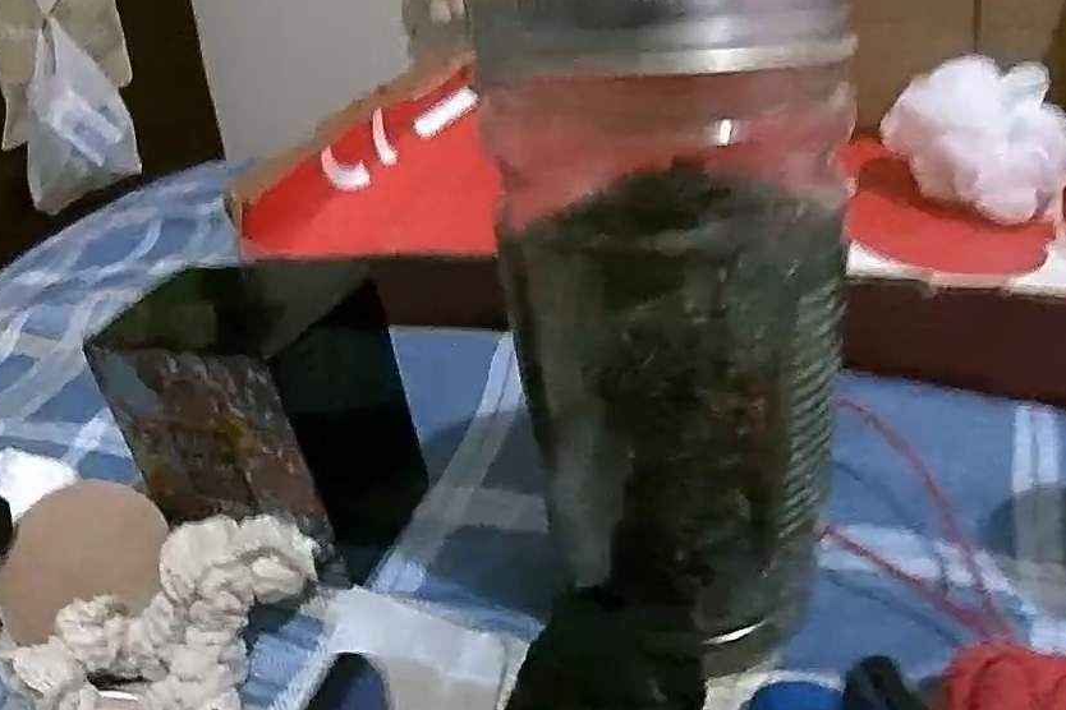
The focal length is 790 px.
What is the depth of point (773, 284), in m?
0.107
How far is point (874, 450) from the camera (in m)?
0.201
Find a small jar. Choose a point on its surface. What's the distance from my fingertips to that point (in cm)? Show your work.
Where the fingertips would meet: pixel (614, 680), depth ≈ 12.9 cm
Small jar: pixel (667, 113), depth ≈ 9.0 cm
Ahead = object depth − fingertip depth = 9.0 − 12.9 = -3.9 cm
Right of the fingertips ≈ 0.6 cm
Down from the fingertips ≈ -7.9 cm
Straight-line distance = √(ahead² + right² + down²) = √((-3.9)² + 0.6² + (-7.9)²) = 8.8 cm
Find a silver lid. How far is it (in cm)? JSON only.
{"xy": [661, 14], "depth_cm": 8.2}
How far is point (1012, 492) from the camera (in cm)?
18.5
